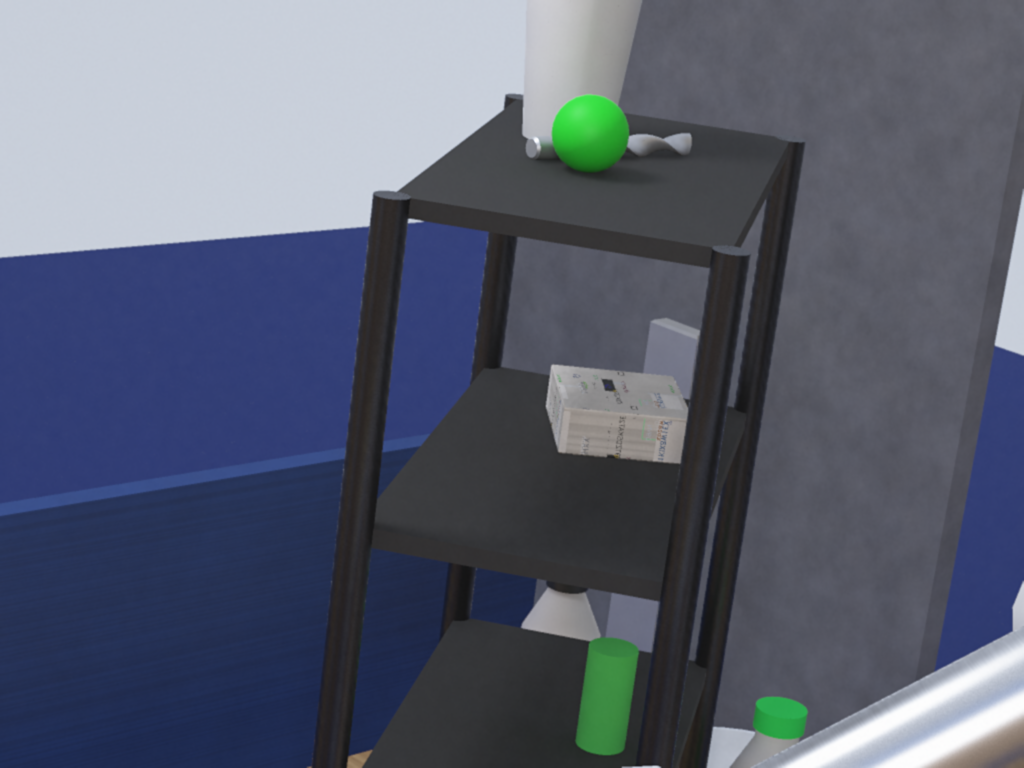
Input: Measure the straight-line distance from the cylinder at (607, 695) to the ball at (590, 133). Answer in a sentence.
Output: That's roughly 0.33 metres.
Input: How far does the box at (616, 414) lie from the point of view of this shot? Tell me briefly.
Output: Approximately 1.34 metres.
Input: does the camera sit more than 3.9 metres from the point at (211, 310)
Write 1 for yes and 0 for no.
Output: 1
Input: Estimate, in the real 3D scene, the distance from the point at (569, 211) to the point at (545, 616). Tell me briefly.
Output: About 0.59 metres.
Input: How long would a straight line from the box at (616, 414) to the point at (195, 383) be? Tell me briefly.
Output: About 4.20 metres.
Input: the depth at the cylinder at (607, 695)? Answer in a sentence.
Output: The cylinder at (607, 695) sits about 1.36 metres away.
